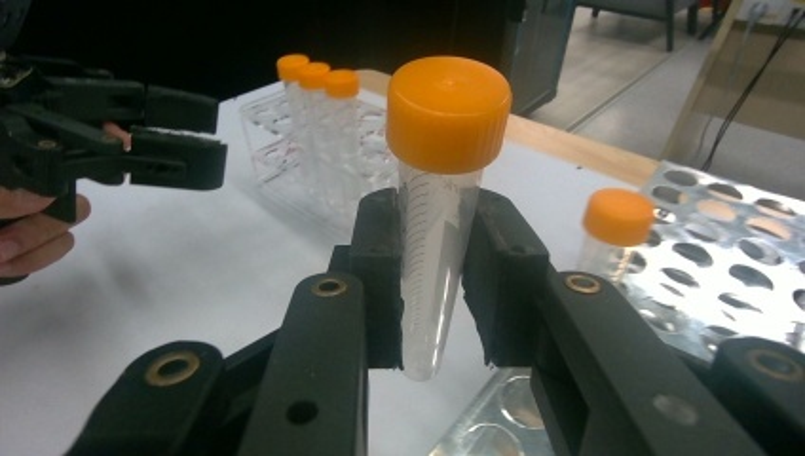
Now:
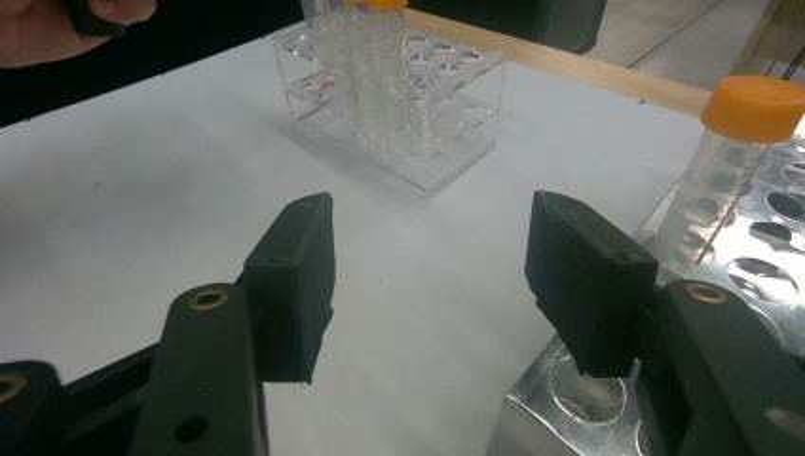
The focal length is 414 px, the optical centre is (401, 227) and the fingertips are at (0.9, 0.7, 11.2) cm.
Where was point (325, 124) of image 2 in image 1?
[288, 187]
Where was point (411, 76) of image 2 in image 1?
[364, 153]
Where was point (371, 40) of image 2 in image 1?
[328, 119]
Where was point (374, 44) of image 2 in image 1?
[331, 123]
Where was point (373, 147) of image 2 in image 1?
[331, 210]
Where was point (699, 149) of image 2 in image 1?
[584, 245]
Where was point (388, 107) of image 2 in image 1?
[344, 179]
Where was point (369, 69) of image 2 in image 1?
[326, 145]
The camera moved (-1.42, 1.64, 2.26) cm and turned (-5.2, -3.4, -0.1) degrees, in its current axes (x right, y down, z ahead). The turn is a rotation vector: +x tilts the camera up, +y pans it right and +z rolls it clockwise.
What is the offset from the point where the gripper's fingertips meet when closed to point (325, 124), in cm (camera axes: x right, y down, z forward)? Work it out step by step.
Match in image 1: (288, 187)
Lens distortion: small
Corrected for the turn = (288, 187) rotated by (5.2, 3.4, 0.1) degrees = (313, 149)
Disparity in y = 149 - 124 = 25 px
Pixels from centre = 149 - 227 = -78 px
Depth = (focal length * move down - pixels from centre * move ahead) / disparity = (414 * 1.64 - (-78) * 2.26) / 25 = (678.96 - (-176.28)) / 25 = 855.24 / 25 = 34.2 cm
Right of the camera = (x - centre x) * depth / focal length = (325 - 401) * 34.2 / 414 = -6.3 cm
Down from the camera = (y - centre y) * depth / focal length = (124 - 227) * 34.2 / 414 = -8.5 cm
Offset = (right, down, depth) - fingertips = (-6.3, -8.5, 34.2) - (0.9, 0.7, 11.2) = (-7.2, -9.2, 23.0) cm
Between the fingers? no
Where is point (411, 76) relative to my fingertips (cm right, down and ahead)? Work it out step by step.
Match in image 1: (364, 153)
Lens distortion: small
Corrected for the turn = (364, 153) rotated by (5.2, 3.4, 0.1) degrees = (388, 114)
Disparity in y = 114 - 76 = 38 px
Pixels from centre = 114 - 227 = -113 px
Depth = (focal length * move down - pixels from centre * move ahead) / disparity = (414 * 1.64 - (-113) * 2.26) / 38 = (678.96 - (-255.38)) / 38 = 934.34 / 38 = 24.6 cm
Right of the camera = (x - centre x) * depth / focal length = (411 - 401) * 24.6 / 414 = 0.6 cm
Down from the camera = (y - centre y) * depth / focal length = (76 - 227) * 24.6 / 414 = -9.0 cm
Offset = (right, down, depth) - fingertips = (0.6, -9.0, 24.6) - (0.9, 0.7, 11.2) = (-0.3, -9.7, 13.4) cm
Between the fingers? no
